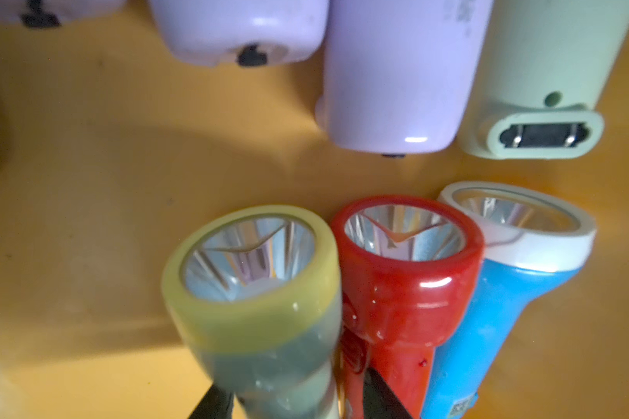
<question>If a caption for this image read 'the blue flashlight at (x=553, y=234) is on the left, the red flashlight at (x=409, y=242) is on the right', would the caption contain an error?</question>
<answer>Yes</answer>
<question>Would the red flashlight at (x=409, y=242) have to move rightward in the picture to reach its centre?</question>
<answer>No</answer>
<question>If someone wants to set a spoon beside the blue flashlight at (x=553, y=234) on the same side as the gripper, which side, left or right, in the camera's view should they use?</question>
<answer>Left</answer>
